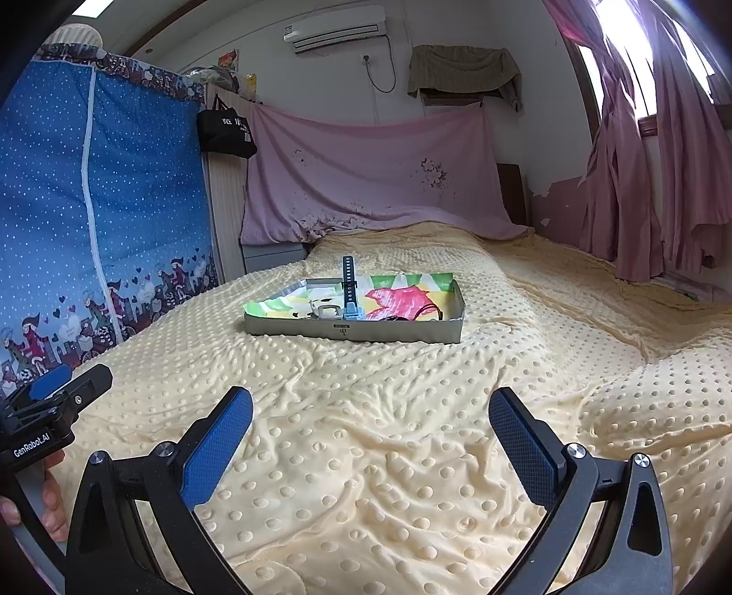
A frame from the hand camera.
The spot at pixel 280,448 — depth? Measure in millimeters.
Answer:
201 millimeters
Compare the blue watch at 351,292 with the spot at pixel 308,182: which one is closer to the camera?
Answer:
the blue watch at 351,292
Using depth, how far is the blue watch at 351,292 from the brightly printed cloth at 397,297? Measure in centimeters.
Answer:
15.4 centimeters
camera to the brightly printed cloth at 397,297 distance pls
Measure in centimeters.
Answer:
55.6 centimeters
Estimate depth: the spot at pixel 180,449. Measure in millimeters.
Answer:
64 millimeters
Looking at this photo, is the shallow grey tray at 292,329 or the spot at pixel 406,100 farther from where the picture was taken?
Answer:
the spot at pixel 406,100
